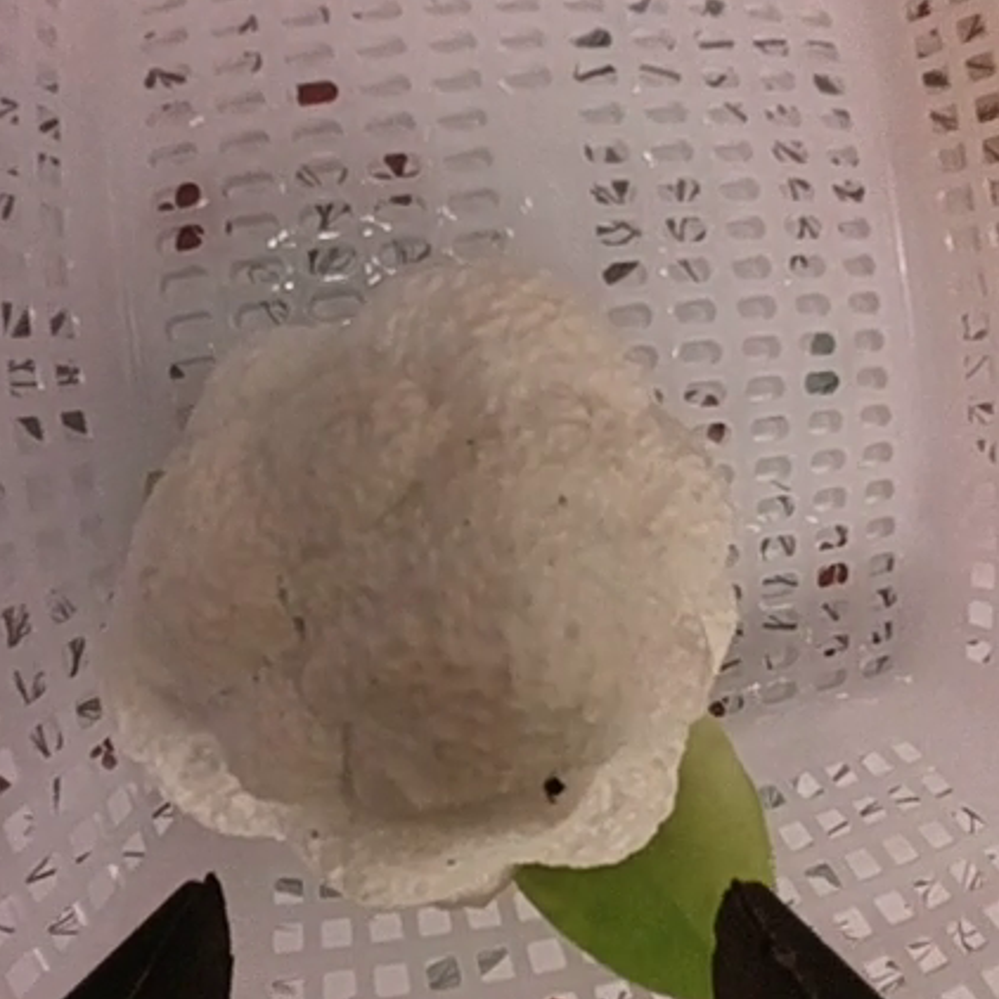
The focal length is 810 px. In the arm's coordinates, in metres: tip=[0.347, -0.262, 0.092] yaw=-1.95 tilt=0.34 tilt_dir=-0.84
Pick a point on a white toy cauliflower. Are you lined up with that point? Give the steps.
White toy cauliflower: at (422, 623)
Spot straight below the gripper: (455, 856)
Offset right in the image ≈ -0.004 m
Offset up in the image ≈ 0.037 m
Image right, in the arm's axes = (cos(yaw), sin(yaw)) = (cos(-1.95), sin(-1.95)) = (-0.370, -0.929)
Image up, in the arm's axes = (-sin(yaw), cos(yaw)) = (0.929, -0.370)
Move = offset right * image right + offset up * image up = -0.004 * (-0.370, -0.929) + 0.037 * (0.929, -0.370) = (0.036, -0.010) m
Target = tip + move = (0.347, -0.262) + (0.036, -0.010) = (0.383, -0.272) m
Length of the move = sqrt(0.036^2 + (-0.010)^2) = 0.037 m
Lined up (within 0.02 m)? 0.037 >= 0.02, so no
